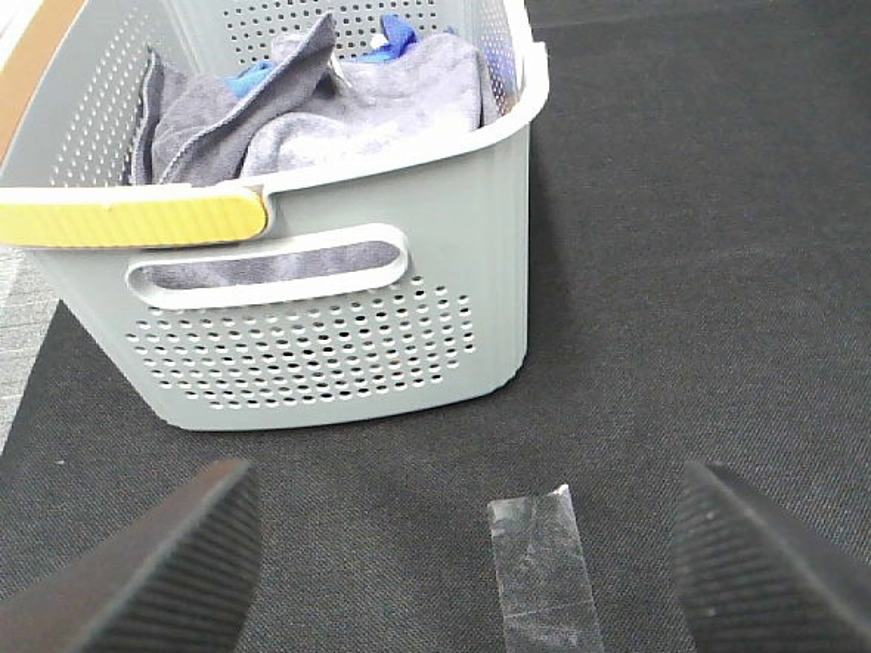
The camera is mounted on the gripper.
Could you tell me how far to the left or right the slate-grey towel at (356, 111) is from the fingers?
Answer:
left by 7.0 cm
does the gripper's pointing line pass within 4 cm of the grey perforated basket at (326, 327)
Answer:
nope
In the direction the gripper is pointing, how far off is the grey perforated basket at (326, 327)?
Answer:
about 23.4 cm
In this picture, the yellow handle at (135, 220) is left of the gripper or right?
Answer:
left
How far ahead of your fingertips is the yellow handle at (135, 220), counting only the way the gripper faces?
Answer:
about 18.2 cm
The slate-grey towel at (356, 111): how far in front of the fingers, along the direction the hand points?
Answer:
about 40.8 cm
